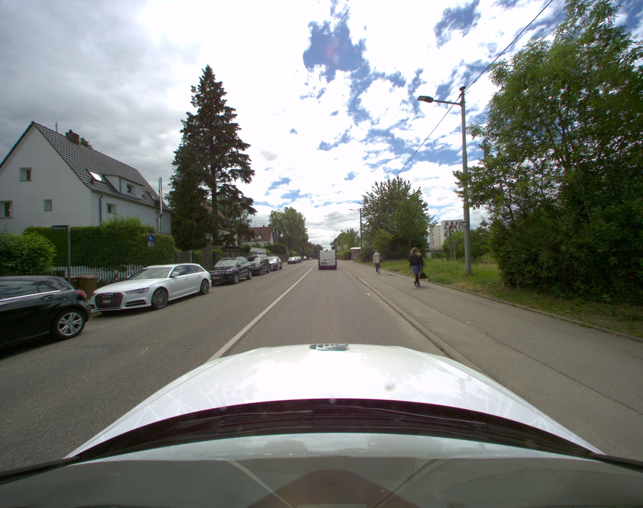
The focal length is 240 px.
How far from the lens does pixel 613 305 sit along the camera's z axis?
516cm

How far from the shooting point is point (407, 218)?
85.1ft

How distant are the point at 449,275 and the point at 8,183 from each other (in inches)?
1233

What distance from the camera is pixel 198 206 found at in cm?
2959

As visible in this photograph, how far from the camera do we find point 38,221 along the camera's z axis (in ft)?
60.0

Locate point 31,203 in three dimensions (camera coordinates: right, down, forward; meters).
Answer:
(-22.39, -3.73, 18.31)

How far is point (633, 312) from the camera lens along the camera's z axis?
4721 millimetres

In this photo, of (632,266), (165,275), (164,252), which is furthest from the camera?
(164,252)

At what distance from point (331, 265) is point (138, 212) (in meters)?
19.2

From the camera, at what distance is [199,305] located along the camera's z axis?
8138mm

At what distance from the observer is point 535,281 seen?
713 cm

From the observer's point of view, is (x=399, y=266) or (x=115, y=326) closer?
(x=115, y=326)

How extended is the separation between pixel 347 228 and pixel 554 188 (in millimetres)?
62707

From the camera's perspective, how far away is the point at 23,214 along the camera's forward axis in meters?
18.3

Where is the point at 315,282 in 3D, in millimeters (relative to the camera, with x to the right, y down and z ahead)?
(-569, 1597, 12844)

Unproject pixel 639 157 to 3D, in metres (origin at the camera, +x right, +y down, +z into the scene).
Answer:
(6.78, -2.02, 5.21)

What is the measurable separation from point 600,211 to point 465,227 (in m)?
5.75

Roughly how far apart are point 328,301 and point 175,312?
4653mm

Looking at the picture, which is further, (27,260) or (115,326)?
(27,260)

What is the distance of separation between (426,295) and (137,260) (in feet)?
48.2

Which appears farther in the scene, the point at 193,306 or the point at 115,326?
the point at 193,306

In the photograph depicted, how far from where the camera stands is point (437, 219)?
26.0 m

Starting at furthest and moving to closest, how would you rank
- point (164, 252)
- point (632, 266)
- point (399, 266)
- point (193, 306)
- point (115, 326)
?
1. point (399, 266)
2. point (164, 252)
3. point (193, 306)
4. point (115, 326)
5. point (632, 266)
